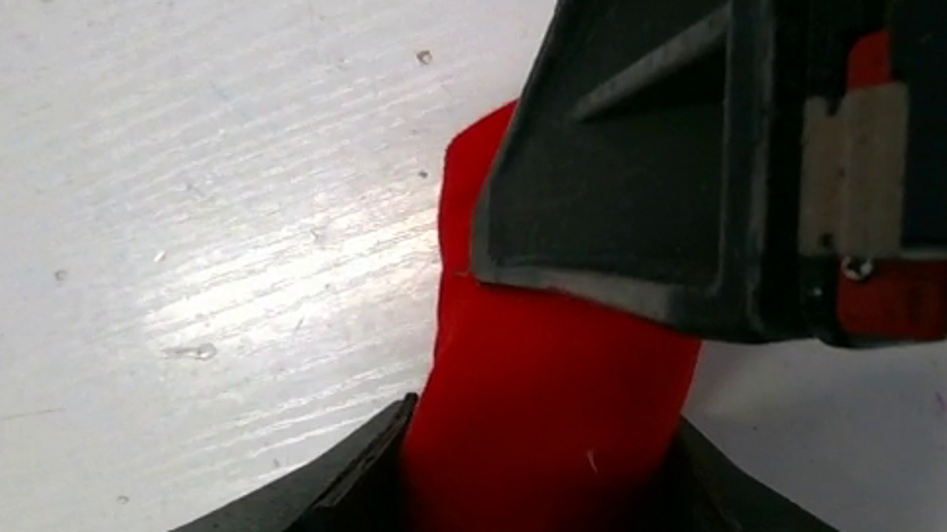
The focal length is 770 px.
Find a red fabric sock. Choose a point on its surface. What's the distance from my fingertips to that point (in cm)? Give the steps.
Where the fingertips would meet: pixel (536, 422), depth ≈ 14.9 cm
Red fabric sock: pixel (545, 419), depth ≈ 11.3 cm
Ahead = object depth − fingertip depth = 11.3 − 14.9 = -3.6 cm
Right of the fingertips ≈ 0.3 cm
Down from the fingertips ≈ -0.5 cm
Straight-line distance = √(ahead² + right² + down²) = √((-3.6)² + 0.3² + (-0.5)²) = 3.6 cm
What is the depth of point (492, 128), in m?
0.13
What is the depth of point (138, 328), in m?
0.16
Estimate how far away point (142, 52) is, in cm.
15.4
